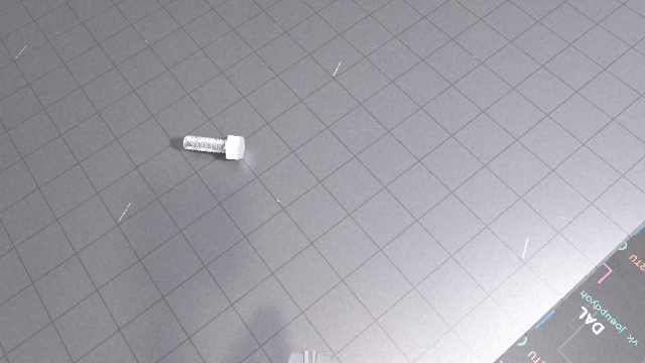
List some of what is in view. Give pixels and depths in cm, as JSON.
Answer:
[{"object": "bolt", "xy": [217, 145], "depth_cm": 32.9}]

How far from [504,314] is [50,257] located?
0.926ft

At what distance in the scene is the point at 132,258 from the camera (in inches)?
12.15

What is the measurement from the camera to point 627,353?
0.97 metres

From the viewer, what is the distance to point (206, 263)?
0.997 feet

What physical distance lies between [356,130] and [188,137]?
0.12 meters

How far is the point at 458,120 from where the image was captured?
338 millimetres

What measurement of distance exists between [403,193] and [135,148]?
19.0cm

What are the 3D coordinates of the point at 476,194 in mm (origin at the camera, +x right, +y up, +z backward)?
(99, -8, -313)

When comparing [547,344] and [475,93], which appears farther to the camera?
[547,344]

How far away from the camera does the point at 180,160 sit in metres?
0.34

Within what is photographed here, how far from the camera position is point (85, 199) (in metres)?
0.33

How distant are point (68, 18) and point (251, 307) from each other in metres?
0.29

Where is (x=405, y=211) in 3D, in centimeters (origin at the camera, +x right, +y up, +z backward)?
(5.3, -1.9, -31.1)

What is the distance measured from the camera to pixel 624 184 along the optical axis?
30.9 centimetres

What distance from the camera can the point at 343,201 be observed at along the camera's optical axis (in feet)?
1.04

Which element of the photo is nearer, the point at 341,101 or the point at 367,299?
the point at 367,299
